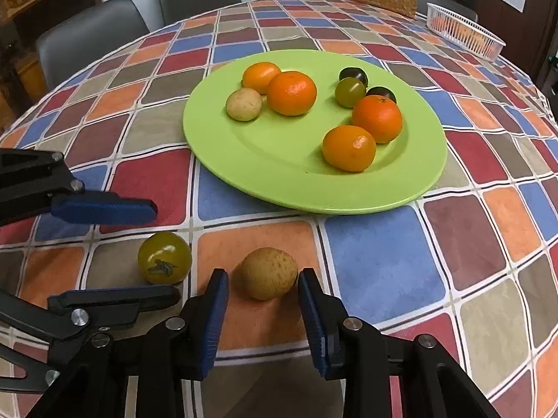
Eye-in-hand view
If the robot picked up the plate at <418, 186>, it would carry it to the brown fruit at <269, 273> by moving it to the left in the frame.
The way the brown fruit at <269, 273> must go, vertically in the frame, to land at the plate at <418, 186> is up.
